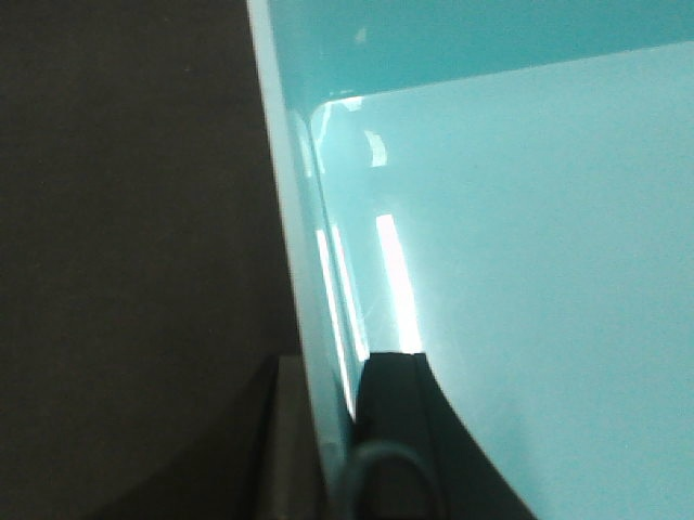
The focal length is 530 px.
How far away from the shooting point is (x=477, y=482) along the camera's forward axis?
0.07 meters

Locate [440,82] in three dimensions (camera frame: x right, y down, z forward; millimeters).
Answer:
(43, -62, 217)

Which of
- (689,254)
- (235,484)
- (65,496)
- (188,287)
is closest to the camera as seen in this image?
(235,484)

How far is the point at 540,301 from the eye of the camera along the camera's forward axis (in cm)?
20.1

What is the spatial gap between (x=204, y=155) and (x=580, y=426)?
377 mm

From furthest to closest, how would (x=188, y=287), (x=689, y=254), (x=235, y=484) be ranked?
(x=188, y=287) > (x=689, y=254) > (x=235, y=484)

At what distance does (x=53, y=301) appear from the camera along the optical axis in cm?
42.2

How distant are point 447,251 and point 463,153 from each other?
0.04m

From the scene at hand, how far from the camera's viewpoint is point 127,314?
0.42m

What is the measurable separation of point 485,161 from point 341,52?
71 mm

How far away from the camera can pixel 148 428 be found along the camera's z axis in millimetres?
379

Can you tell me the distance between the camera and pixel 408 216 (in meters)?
0.21

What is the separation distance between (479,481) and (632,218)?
170mm

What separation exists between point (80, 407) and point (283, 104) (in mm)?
353

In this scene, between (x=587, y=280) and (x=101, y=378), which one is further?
(x=101, y=378)

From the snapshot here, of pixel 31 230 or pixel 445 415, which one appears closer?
pixel 445 415

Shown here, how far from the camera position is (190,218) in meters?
0.45

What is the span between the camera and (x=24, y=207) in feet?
1.51

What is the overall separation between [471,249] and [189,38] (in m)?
0.43

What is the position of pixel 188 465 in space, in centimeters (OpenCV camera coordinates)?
(-2.0, 3.2, 7.5)

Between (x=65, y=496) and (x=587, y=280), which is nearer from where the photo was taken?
(x=587, y=280)

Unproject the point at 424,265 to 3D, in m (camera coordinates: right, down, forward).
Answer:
(0.034, 0.011, 0.204)

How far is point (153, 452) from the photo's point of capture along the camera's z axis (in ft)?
1.22
